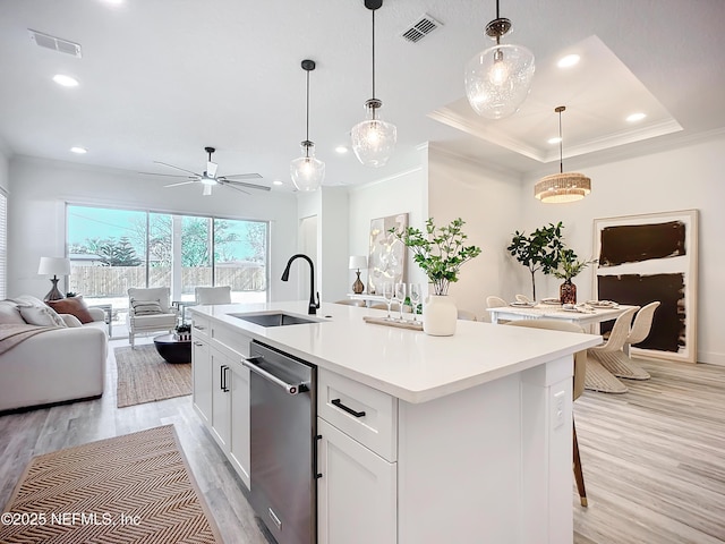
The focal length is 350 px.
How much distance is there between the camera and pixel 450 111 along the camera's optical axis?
3930 mm

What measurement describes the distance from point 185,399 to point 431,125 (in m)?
3.83

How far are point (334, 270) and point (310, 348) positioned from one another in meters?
5.74

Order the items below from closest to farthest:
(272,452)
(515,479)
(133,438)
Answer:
(515,479), (272,452), (133,438)

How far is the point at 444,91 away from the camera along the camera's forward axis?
3252mm

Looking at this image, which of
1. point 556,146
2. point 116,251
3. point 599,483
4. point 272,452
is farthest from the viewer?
point 116,251

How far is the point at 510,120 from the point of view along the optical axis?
4.23m

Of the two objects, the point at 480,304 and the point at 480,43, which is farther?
the point at 480,304

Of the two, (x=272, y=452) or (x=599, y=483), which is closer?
(x=272, y=452)

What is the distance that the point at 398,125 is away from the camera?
399 centimetres

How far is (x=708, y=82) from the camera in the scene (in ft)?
10.2

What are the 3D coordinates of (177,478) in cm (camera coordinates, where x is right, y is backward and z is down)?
(-107, -202, 119)

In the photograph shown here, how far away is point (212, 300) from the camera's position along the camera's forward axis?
234 inches

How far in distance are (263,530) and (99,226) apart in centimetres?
631

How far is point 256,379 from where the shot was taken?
62.9 inches

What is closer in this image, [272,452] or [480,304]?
[272,452]

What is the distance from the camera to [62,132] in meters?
4.25

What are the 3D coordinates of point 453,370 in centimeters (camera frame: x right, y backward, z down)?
(27, -102, 29)

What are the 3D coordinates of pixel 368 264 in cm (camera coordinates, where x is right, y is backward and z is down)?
(12, -648, -14)

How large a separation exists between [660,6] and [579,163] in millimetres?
3600

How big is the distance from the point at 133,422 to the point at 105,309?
384cm

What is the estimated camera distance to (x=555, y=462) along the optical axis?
4.20ft

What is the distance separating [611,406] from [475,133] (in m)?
3.23
